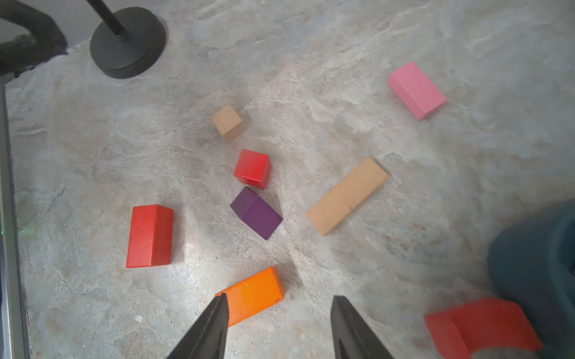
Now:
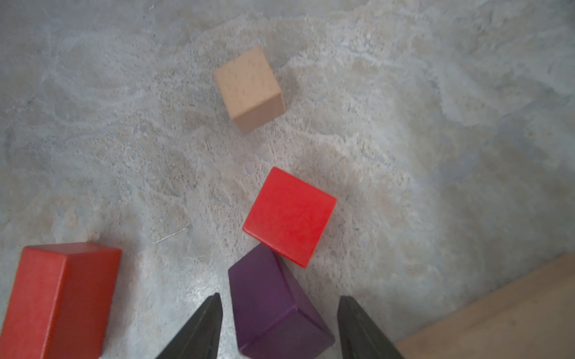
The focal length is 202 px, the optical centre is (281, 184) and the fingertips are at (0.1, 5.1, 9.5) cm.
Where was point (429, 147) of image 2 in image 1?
[309, 133]
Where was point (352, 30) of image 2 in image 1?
[271, 90]
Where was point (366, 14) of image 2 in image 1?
[276, 82]
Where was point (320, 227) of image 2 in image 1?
[263, 166]
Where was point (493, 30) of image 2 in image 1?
[327, 83]
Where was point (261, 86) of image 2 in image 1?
[233, 119]
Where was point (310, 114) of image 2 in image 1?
[257, 128]
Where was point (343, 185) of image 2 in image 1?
[276, 155]
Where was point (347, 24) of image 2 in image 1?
[268, 88]
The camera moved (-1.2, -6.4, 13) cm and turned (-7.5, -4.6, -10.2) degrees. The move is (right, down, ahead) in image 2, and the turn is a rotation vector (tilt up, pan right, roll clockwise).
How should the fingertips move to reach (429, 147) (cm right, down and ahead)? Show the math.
Match in image 1: (309, 133)
Lens distortion: small
Without the rotation = (309, 133) rotated by (7.5, 4.6, 10.2) degrees = (339, 110)
Parallax in x = 339 - 429 = -90 px
Pixels from centre = 339 - 281 = 58 px
Depth = (focal length * move right - pixels from centre * move ahead) / parallax = (202 * (-1.2) - 58 * 13) / (-90) = (-242.4 - 754) / (-90) = -996.4 / (-90) = 11.1 cm
Right of the camera = (x - centre x) * depth / focal length = (429 - 281) * 11.1 / 202 = 8.1 cm
Down from the camera = (y - centre y) * depth / focal length = (147 - 184) * 11.1 / 202 = -2.0 cm
Offset = (right, down, depth) - fingertips = (8.1, -2.0, 11.1) - (0.1, 5.1, 9.5) = (8.0, -7.1, 1.6) cm
Between the fingers? no
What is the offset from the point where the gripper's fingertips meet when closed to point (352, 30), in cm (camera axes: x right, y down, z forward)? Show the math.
Match in image 1: (271, 90)
Lens distortion: small, but non-square pixels can throw off triangulation
Depth ~ 12.4 cm
Right of the camera ~ 4.4 cm
Down from the camera ~ -8.9 cm
Offset = (right, down, depth) - fingertips = (4.4, -8.9, 12.4) - (0.1, 5.1, 9.5) = (4.3, -14.0, 2.9) cm
Between the fingers? no
